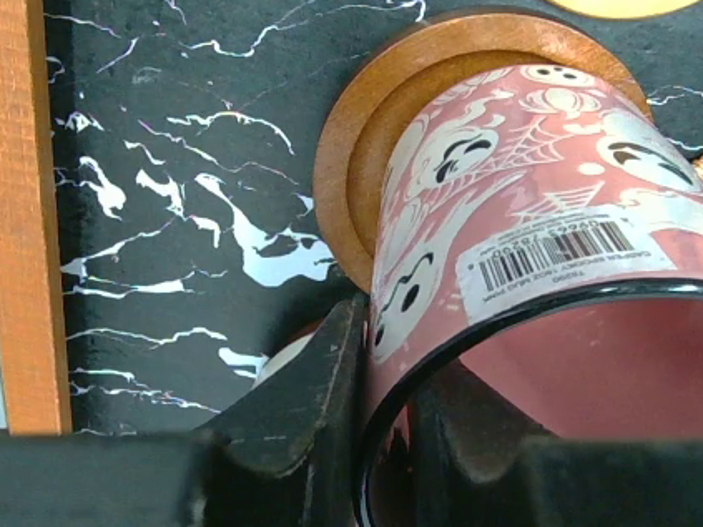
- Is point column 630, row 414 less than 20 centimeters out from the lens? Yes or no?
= Yes.
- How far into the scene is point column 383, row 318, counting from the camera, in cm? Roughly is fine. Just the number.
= 12
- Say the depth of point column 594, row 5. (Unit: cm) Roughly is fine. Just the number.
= 18
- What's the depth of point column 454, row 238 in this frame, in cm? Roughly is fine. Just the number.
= 11
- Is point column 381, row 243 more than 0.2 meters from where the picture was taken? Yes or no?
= No.
